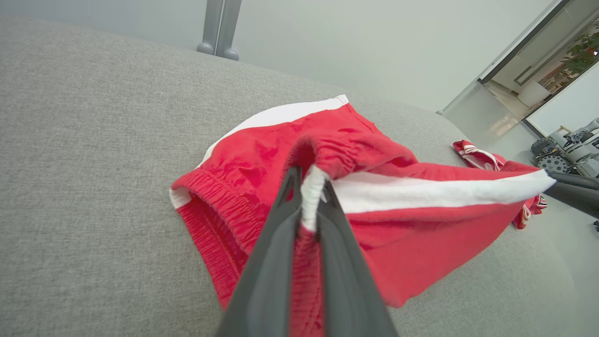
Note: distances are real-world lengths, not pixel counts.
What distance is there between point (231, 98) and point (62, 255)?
0.676 feet

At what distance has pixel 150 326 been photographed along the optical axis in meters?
0.126

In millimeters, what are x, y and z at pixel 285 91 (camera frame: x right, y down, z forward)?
(-21, -102, 337)

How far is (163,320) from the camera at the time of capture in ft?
0.424

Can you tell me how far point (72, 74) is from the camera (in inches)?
8.08

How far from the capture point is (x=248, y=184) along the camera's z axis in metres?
0.161

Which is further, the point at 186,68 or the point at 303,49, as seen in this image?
the point at 303,49

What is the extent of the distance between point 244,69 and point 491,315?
442mm

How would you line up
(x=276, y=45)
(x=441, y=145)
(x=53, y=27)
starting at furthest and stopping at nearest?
(x=276, y=45)
(x=441, y=145)
(x=53, y=27)

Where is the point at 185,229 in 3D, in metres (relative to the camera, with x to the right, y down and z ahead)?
(-0.084, 0.051, 0.164)

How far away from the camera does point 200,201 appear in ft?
0.560

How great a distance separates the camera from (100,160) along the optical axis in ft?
0.548

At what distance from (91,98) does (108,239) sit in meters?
0.136

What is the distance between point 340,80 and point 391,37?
19.7cm

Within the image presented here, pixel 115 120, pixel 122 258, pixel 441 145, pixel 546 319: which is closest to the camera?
pixel 122 258

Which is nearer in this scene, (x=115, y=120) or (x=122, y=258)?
(x=122, y=258)

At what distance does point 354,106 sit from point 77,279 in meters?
0.387

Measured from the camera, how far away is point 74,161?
0.521 ft

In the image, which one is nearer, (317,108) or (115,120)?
(115,120)

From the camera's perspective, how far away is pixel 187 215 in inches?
6.55

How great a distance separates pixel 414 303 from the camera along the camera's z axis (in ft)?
0.674

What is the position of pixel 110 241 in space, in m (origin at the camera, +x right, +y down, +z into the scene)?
(-0.122, 0.052, 0.140)

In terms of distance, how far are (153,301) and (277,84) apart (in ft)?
0.965
